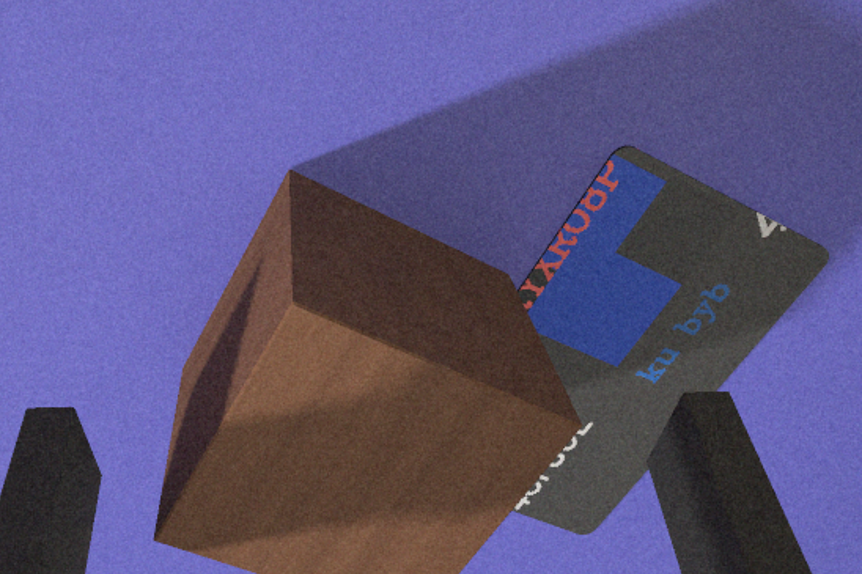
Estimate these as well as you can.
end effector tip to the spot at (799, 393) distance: 4.2 in
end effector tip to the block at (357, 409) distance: 0.8 in
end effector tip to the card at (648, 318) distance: 2.8 in
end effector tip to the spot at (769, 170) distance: 3.6 in
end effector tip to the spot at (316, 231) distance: 1.4 in
